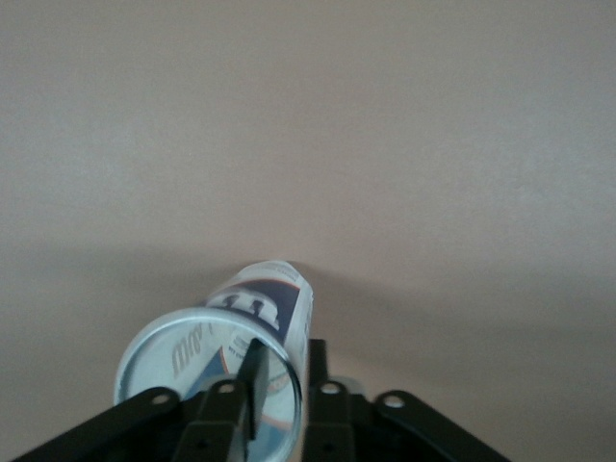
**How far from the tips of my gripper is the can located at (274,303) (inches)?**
about 1.7in

